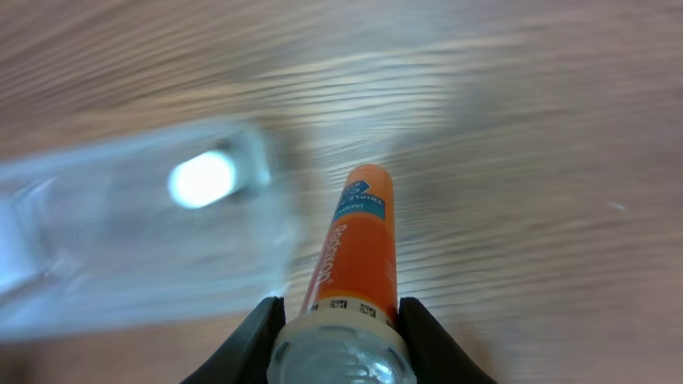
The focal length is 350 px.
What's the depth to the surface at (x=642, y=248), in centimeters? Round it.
29 cm

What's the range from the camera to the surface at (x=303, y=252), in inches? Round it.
14 in

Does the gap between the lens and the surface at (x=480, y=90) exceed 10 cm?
yes

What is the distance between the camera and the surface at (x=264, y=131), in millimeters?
327 mm

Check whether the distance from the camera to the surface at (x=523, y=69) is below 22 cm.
no

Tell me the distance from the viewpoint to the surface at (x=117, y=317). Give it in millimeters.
396 mm

